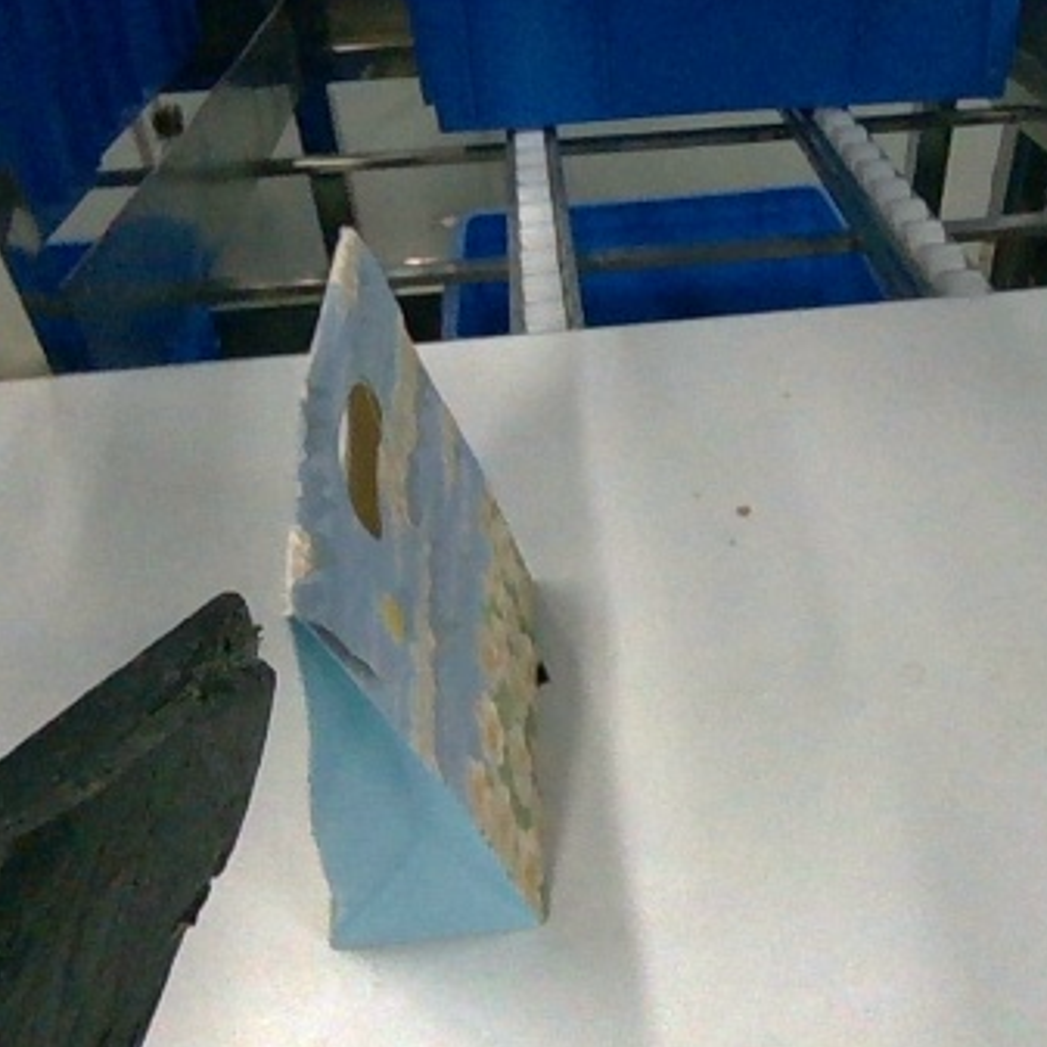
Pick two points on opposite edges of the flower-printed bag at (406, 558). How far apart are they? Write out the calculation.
Actual size ≈ 17.5 cm
Edges: (375, 263), (447, 933)
Size in pixels = √((447 - 375)² + (933 - 263)²) = 674 px
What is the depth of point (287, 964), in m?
0.325
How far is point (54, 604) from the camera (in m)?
0.433
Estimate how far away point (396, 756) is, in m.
0.266
